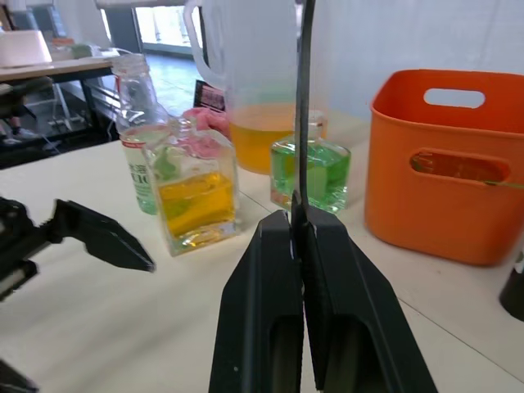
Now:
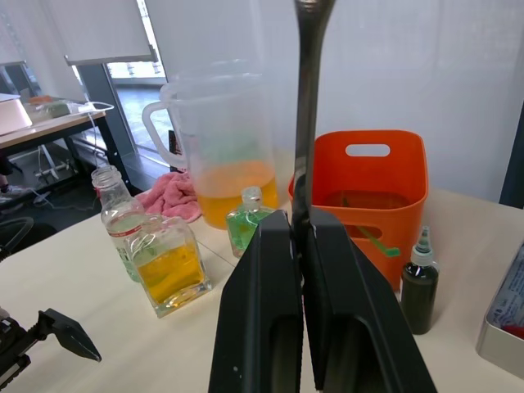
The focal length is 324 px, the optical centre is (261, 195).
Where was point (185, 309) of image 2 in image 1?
[204, 251]
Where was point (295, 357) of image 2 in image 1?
on the gripper
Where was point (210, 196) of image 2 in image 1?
[248, 130]
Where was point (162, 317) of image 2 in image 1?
[176, 256]
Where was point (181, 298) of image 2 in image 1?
[200, 238]
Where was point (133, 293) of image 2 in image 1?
[142, 225]
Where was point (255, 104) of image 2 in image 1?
[327, 15]
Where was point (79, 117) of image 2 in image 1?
[101, 61]
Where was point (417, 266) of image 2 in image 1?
out of view
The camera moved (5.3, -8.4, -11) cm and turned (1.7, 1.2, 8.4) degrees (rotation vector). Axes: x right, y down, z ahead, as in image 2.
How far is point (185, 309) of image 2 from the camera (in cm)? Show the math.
Same point in image 1: (204, 251)
Lens distortion: small
Without the rotation = (204, 251) rotated by (-1.7, -1.2, -8.4) degrees = (206, 269)
Parallax in y = 269 − 309 = -40 px
Pixels from centre = 269 − 195 = 74 px
Depth = (focal length × move down − pixels from centre × move ahead) / parallax = (324 × (-8.4) − 74 × (-11)) / (-40) = (-2721.6 − (-814)) / (-40) = -1907.6 / (-40) = 47.7 cm
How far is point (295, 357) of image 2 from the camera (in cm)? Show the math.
Same point in image 1: it moves with the camera, so can't triangulate
Estimated depth ≈ 6.3 cm
